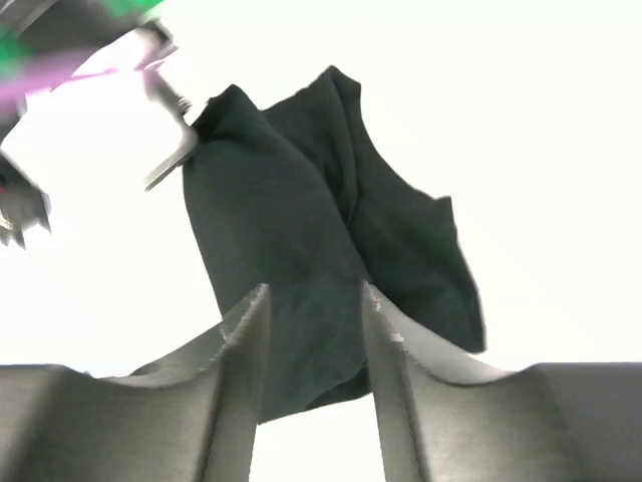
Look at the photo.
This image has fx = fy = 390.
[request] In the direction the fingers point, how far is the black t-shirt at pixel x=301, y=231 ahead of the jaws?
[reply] About 0.123 m along the axis.
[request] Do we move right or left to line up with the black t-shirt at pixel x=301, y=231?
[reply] Easy: left.
